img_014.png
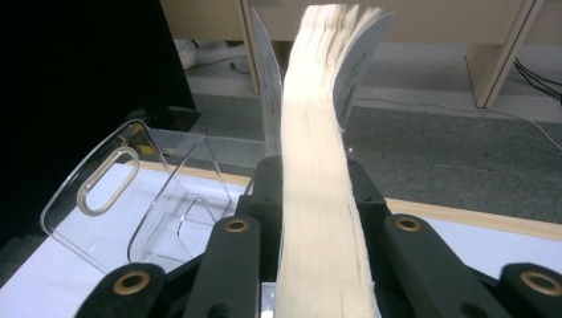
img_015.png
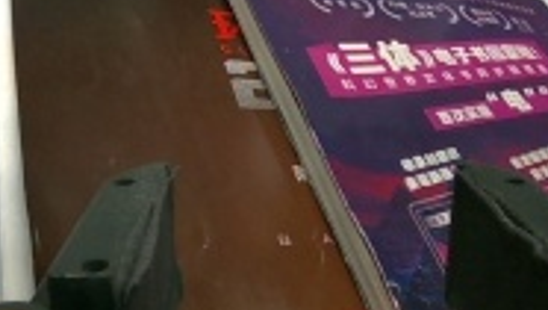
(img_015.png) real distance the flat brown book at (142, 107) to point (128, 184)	0.1 meters
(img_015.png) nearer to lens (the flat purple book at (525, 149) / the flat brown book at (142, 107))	the flat brown book
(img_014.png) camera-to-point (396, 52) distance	1.9 meters
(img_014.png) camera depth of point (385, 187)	1.2 meters
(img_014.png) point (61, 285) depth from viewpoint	0.3 meters
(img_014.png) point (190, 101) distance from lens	1.4 meters
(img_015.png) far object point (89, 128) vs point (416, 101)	point (416, 101)
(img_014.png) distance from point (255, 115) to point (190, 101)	0.3 meters
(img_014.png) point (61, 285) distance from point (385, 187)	1.1 meters
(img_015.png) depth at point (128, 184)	0.1 meters
